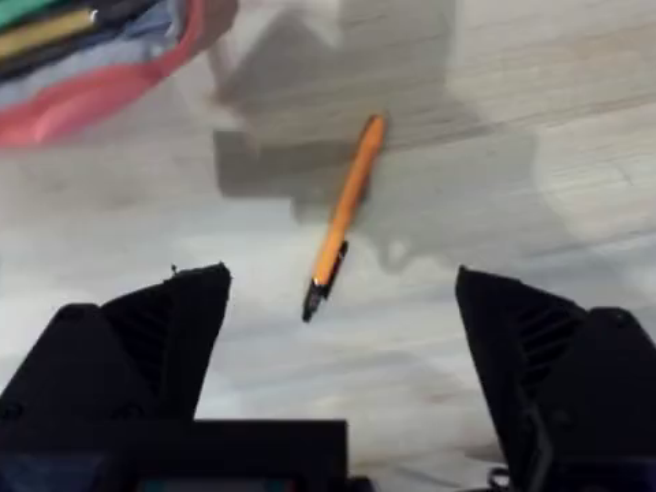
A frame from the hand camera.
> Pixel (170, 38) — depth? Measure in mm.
248 mm
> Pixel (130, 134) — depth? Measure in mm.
295 mm
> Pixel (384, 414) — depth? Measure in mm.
404 mm
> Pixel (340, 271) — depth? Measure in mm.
339 mm
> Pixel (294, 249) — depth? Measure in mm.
331 mm
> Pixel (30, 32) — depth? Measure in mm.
239 mm
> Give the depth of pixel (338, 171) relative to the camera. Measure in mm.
305 mm
